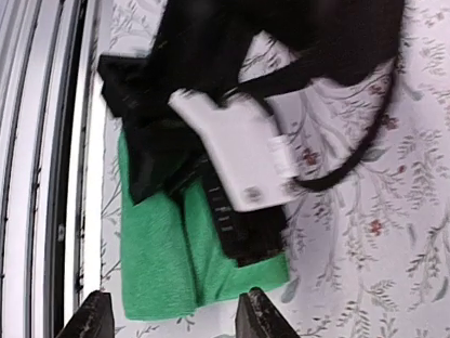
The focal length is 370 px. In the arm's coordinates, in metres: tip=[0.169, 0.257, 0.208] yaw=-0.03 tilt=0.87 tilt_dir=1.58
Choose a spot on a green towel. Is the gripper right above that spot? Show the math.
Green towel: pixel (176, 271)
Where the gripper would land: (186, 287)
Gap right in the image ≈ -0.005 m
Gap up in the image ≈ 0.011 m
Image right, in the arm's axes = (cos(yaw), sin(yaw)) = (cos(-0.03), sin(-0.03)) = (1.000, -0.030)
Image up, in the arm's axes = (-sin(yaw), cos(yaw)) = (0.030, 1.000)
Move = gap right × image right + gap up × image up = -0.005 × (1.000, -0.030) + 0.011 × (0.030, 1.000) = (-0.005, 0.011) m
Target = tip + move = (0.169, 0.257) + (-0.005, 0.011) = (0.164, 0.268) m
Length of the move = √((-0.005)² + 0.011²) = 0.012 m
Lined up (within 0.02 m)? 0.012 < 0.02, so yes
